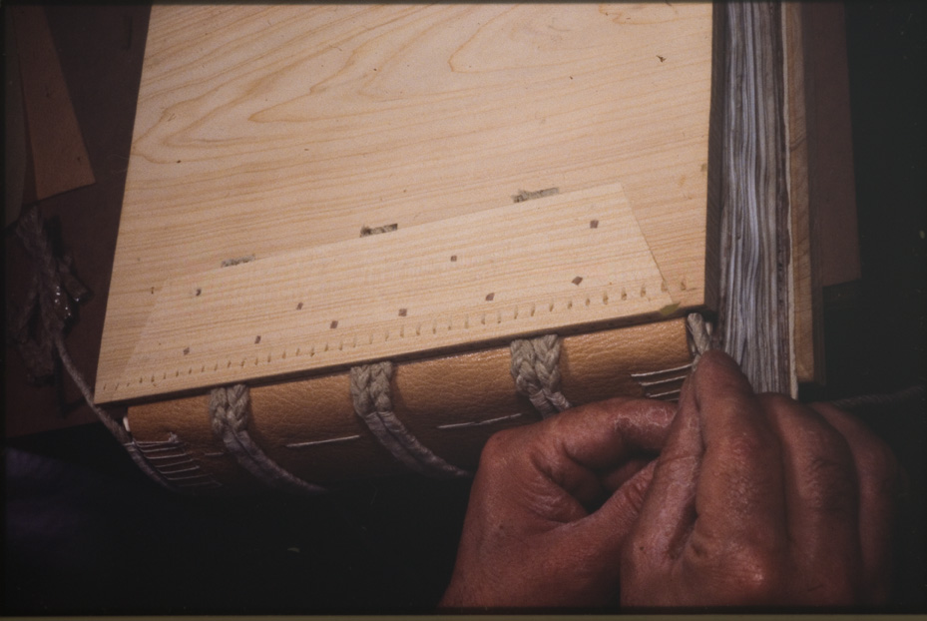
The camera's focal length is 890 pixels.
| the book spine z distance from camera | 0.342 m |
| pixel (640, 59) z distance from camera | 0.353 m |
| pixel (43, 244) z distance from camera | 0.454 m |
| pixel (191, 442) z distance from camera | 0.372 m |
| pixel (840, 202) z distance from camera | 0.366 m |
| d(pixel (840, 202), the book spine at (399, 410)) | 0.199 m |
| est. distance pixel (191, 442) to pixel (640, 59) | 0.240 m |
